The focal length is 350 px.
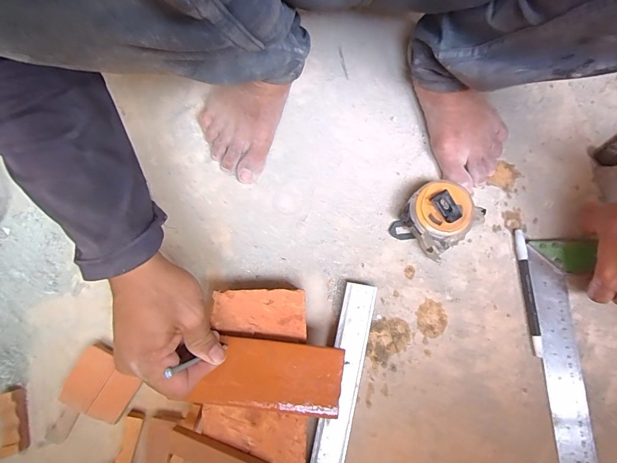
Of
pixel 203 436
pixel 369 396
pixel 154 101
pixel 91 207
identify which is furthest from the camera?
pixel 154 101

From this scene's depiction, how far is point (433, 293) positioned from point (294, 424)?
0.208 metres

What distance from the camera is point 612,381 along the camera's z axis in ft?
1.255

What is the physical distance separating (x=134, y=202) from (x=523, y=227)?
1.393 feet

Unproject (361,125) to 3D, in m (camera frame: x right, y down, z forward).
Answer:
(0.069, -0.138, 0.453)

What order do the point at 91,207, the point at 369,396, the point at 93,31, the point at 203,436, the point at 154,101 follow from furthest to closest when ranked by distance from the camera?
the point at 154,101
the point at 369,396
the point at 203,436
the point at 91,207
the point at 93,31

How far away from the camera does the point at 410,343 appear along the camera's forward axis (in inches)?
15.54

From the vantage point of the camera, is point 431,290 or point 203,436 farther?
point 431,290

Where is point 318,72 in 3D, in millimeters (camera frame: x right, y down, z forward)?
(13, -213, 464)

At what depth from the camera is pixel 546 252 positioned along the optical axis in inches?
15.99

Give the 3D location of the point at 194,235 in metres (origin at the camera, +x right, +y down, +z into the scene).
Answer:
(-0.136, 0.004, 0.414)

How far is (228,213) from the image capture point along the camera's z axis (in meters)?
0.422

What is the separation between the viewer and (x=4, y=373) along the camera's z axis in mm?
376

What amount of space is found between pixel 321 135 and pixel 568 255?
12.96 inches

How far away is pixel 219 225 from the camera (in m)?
0.419

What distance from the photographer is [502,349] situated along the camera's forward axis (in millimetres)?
392

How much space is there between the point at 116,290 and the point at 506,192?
17.22 inches

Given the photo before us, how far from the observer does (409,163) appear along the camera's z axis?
44.1 centimetres

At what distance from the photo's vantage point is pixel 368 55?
18.63 inches

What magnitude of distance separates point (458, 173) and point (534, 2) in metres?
0.192

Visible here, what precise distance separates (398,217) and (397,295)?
9.4 cm

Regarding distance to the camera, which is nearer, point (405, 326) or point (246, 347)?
point (246, 347)

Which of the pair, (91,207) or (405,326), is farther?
(405,326)
